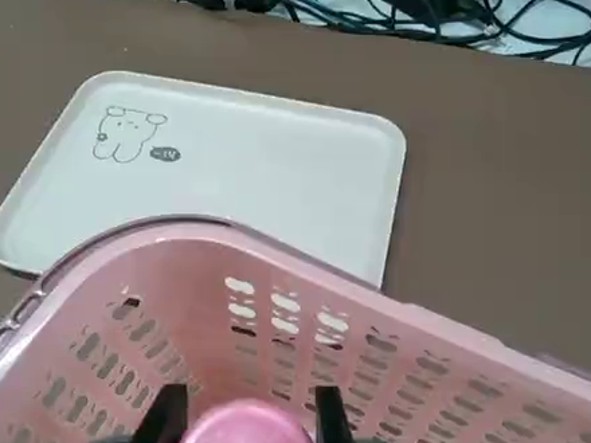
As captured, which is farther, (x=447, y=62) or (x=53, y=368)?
(x=447, y=62)

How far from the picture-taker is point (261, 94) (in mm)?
484

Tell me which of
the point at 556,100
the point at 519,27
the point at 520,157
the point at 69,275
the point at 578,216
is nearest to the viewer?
the point at 69,275

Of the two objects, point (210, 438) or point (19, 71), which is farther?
point (19, 71)

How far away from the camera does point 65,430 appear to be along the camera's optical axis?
21.5cm

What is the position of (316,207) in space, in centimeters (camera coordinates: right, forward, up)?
(1.7, 42.5, 1.1)

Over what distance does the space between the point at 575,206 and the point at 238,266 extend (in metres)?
0.337

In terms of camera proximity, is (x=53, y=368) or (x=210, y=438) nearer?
(x=210, y=438)

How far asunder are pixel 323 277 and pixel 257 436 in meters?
0.086

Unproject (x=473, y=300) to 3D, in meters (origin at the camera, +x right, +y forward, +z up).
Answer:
(0.131, 0.385, -0.058)

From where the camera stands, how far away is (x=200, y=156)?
0.456 meters

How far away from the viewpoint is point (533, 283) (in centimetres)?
39.3

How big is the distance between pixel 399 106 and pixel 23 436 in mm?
411

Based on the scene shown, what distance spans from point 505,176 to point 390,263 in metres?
0.137

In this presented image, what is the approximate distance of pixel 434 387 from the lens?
215mm

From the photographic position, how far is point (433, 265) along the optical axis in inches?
15.80

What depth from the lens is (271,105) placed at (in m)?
0.485

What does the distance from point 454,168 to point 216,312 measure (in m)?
0.286

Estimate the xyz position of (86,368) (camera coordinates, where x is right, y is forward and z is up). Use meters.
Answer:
(-0.089, 0.217, -0.063)

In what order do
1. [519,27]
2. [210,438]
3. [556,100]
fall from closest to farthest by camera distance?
[210,438]
[556,100]
[519,27]

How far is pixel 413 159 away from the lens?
18.11 inches

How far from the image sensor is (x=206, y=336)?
267 millimetres

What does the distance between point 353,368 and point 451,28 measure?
452 mm
